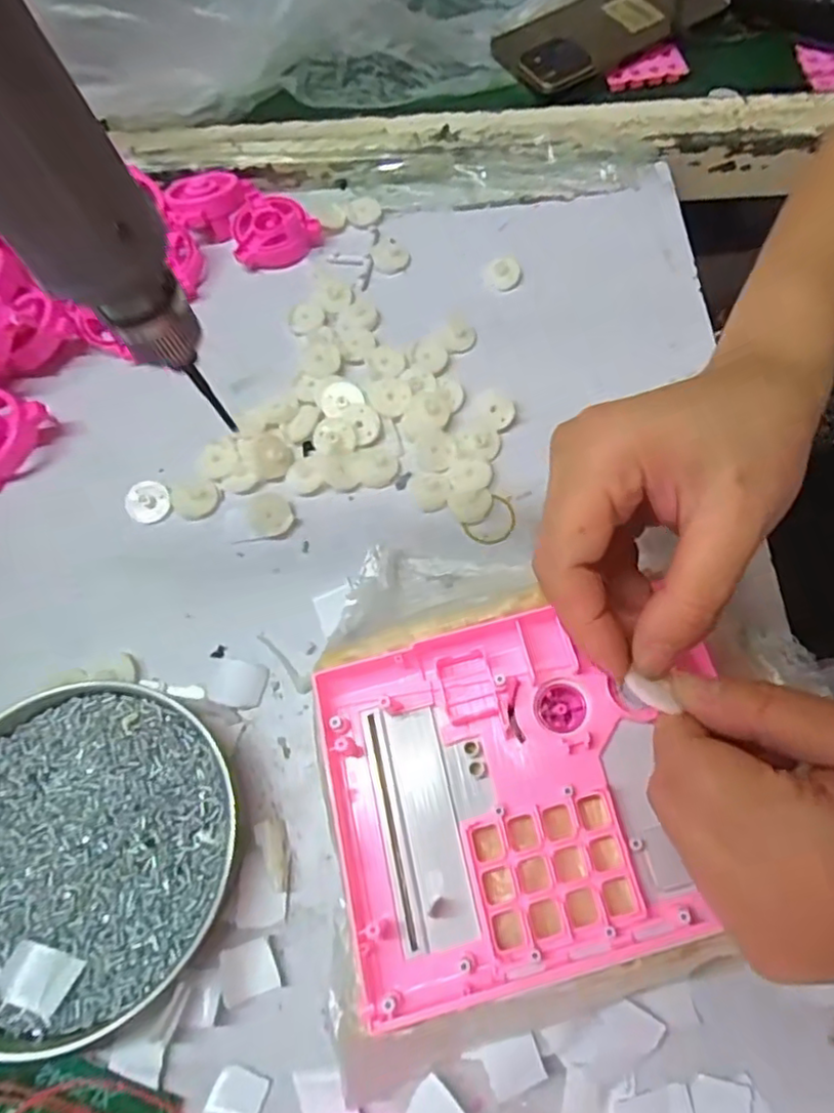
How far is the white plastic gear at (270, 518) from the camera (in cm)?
35.0
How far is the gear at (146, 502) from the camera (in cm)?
35.3
